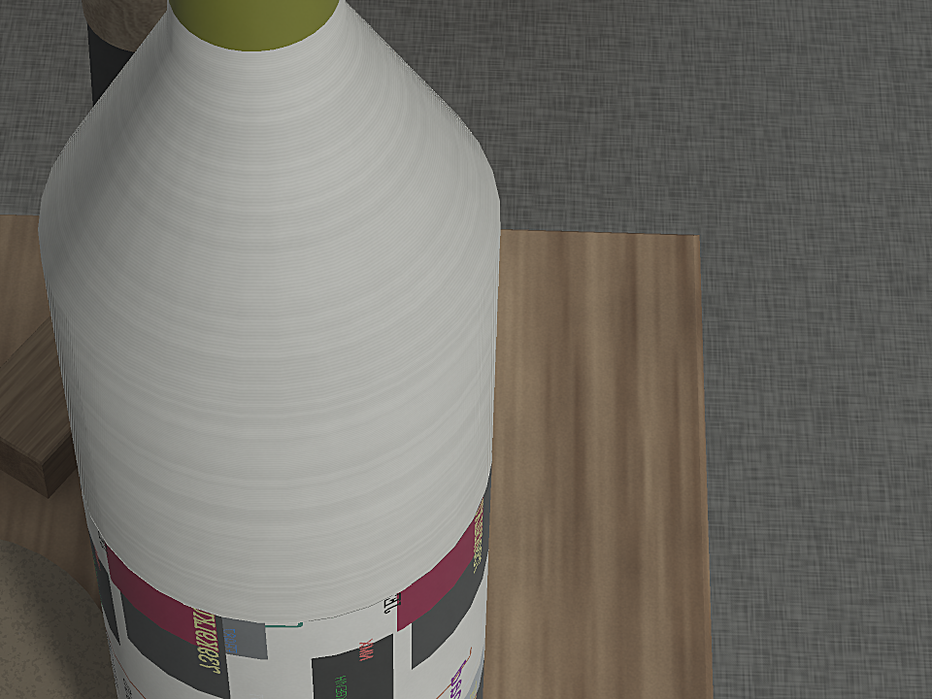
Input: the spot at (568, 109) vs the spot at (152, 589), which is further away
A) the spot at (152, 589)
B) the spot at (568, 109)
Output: B)
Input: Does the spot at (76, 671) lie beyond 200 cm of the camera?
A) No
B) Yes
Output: A)
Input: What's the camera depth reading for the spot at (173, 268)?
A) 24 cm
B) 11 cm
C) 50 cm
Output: C)
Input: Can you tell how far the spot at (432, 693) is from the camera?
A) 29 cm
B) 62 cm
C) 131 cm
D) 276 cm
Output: B)
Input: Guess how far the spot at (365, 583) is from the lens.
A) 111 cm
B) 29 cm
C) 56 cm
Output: C)
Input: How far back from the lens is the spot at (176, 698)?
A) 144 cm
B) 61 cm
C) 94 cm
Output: B)
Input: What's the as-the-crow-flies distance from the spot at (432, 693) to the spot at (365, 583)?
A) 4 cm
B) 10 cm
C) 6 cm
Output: C)
